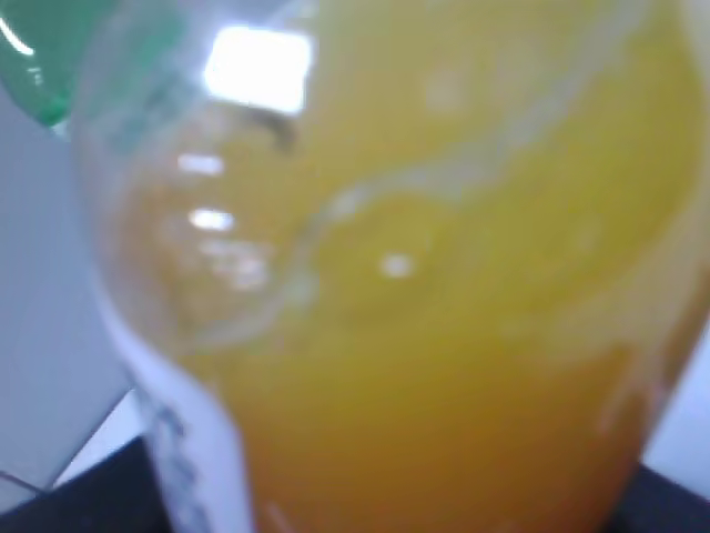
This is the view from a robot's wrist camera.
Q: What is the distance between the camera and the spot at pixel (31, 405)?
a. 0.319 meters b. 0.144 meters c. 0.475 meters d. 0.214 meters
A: a
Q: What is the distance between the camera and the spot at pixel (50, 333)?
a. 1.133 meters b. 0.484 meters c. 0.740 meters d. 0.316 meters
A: d
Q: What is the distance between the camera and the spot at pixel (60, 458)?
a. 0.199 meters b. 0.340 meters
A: b
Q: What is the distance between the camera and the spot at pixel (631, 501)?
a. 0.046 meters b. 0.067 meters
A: b
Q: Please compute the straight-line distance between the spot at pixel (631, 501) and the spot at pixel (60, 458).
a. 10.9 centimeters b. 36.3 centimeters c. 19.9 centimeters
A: b
